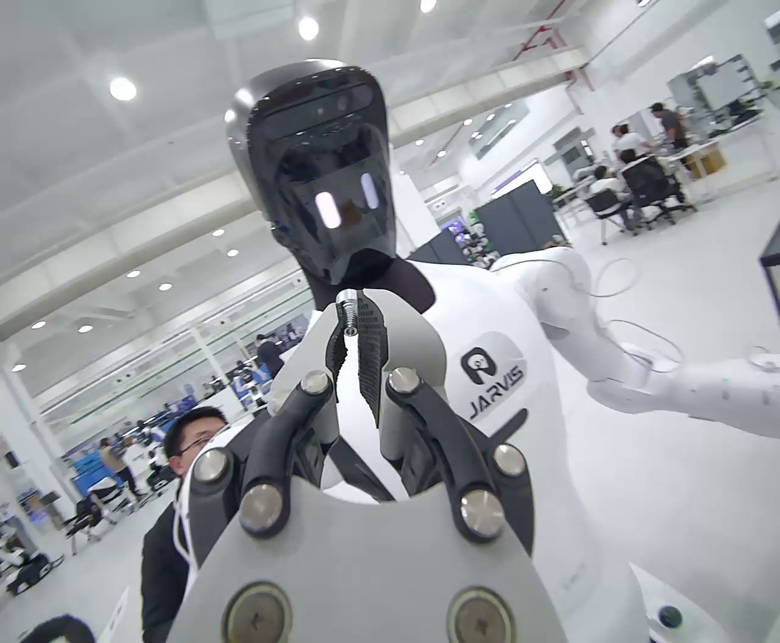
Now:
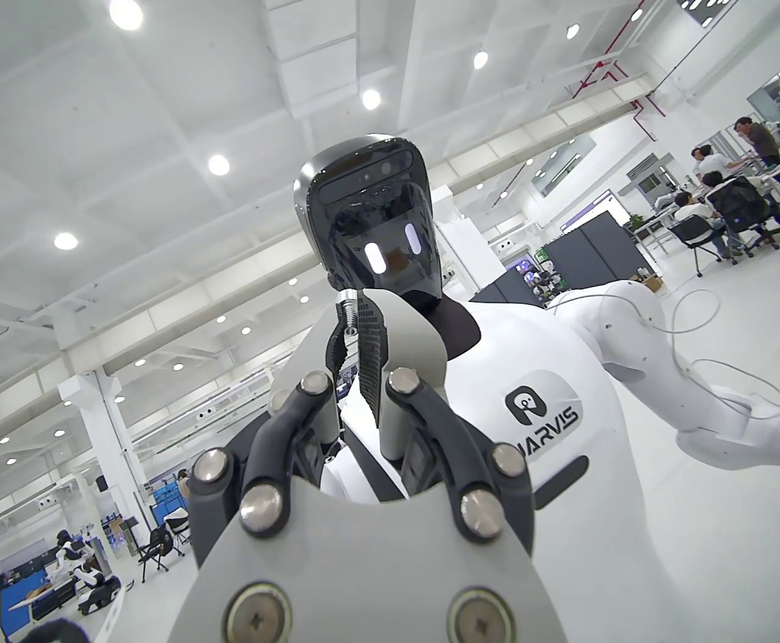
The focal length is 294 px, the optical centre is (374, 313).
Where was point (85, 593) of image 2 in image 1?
[12, 573]
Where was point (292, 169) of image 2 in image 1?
[214, 99]
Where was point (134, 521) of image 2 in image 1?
[55, 495]
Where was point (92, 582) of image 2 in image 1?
[18, 561]
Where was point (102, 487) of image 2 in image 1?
[13, 463]
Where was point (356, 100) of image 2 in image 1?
[291, 26]
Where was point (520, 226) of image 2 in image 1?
[455, 188]
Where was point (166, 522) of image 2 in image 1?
[91, 493]
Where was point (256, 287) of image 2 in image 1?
[171, 238]
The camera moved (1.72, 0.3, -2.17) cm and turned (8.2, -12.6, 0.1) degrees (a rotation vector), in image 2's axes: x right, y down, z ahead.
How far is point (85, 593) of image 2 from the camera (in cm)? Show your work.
Same point in image 1: (12, 573)
Lens distortion: too large to triangulate
Depth by eye ≈ 333.9 cm
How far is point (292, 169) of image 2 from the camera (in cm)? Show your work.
Same point in image 1: (214, 99)
Lens distortion: too large to triangulate
Depth by eye ≈ 405.8 cm
